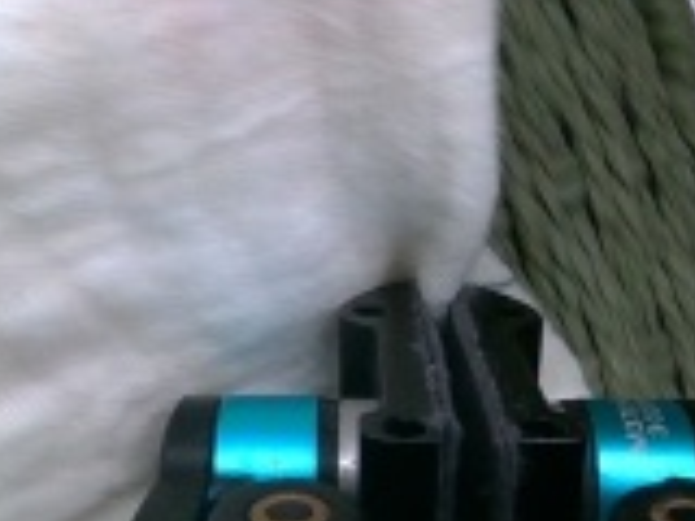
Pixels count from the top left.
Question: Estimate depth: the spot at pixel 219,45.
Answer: 90mm

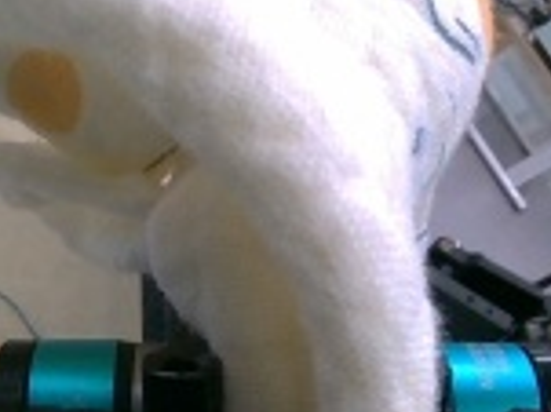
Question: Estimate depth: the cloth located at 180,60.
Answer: 74mm

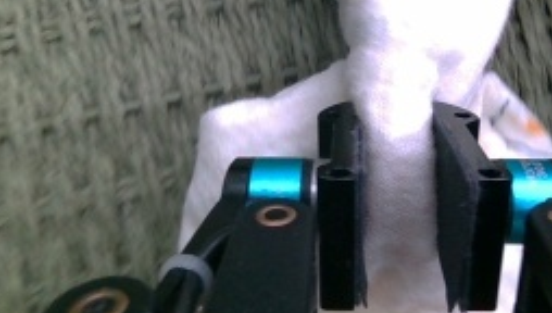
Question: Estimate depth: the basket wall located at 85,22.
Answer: 132mm

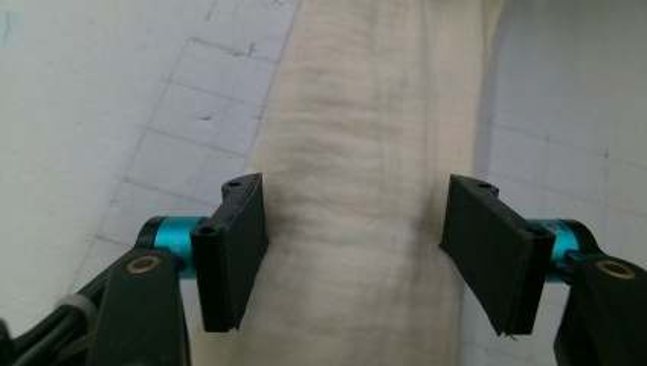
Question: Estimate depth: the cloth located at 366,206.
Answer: 94mm

